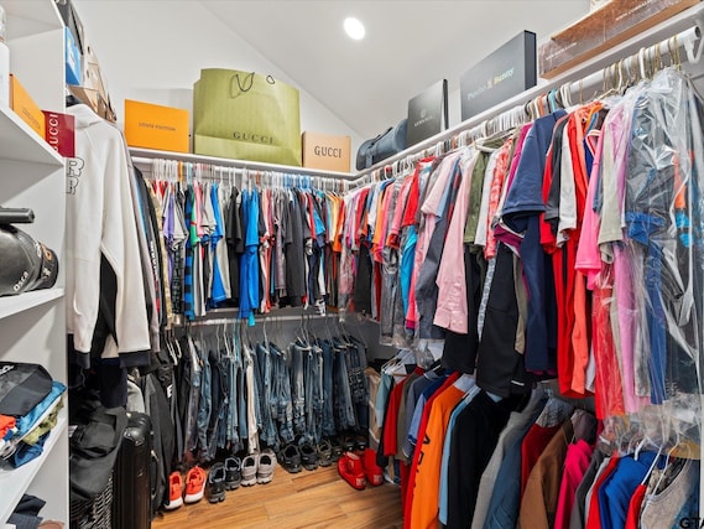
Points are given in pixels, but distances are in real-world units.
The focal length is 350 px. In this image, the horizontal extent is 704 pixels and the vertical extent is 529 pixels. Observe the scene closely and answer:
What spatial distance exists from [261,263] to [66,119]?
1.29 m

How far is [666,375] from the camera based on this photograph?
0.77 m

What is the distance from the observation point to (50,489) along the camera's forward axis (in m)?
0.88

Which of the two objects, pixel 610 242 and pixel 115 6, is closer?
pixel 610 242

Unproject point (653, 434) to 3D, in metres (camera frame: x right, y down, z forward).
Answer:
(0.70, 0.39, 0.83)

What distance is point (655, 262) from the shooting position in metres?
0.77

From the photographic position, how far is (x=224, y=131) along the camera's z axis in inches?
87.1

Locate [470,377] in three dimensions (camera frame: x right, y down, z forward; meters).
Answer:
(0.48, 0.45, 1.43)

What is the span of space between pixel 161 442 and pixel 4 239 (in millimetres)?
1562

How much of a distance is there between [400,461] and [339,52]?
243cm

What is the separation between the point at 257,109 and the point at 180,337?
154 centimetres

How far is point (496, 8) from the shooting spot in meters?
1.65

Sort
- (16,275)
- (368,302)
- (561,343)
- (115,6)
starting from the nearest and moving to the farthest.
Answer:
(16,275) → (561,343) → (368,302) → (115,6)

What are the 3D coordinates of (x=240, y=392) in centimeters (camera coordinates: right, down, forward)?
(-70, 80, 219)

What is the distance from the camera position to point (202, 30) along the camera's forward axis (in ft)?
7.97

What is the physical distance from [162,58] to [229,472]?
264 cm

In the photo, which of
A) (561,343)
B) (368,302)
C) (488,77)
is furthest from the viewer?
(368,302)

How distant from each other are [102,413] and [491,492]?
130 cm

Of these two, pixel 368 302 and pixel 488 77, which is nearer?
pixel 488 77

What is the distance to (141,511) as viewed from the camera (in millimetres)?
1214

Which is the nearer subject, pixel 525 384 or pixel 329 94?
pixel 525 384

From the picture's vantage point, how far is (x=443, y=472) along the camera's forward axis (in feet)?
4.19

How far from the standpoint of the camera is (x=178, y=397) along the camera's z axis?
2.05 metres
